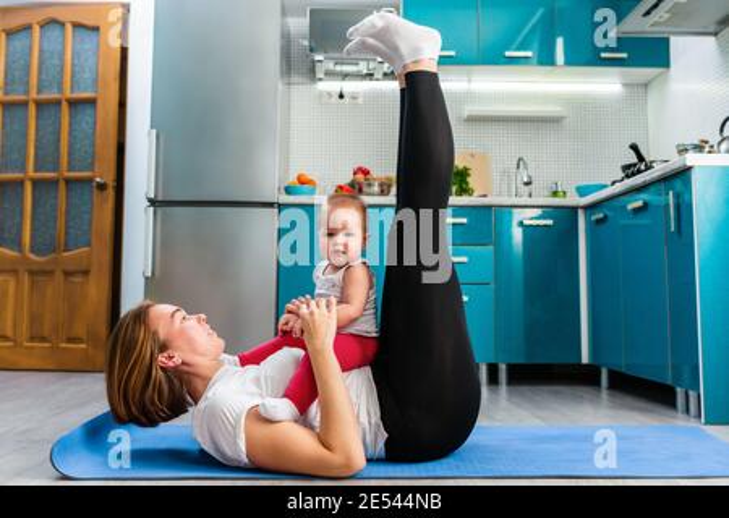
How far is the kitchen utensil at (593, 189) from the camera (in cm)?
334.1
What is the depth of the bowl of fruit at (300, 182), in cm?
324.4
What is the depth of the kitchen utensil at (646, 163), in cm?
292.2
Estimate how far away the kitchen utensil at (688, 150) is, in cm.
247.7
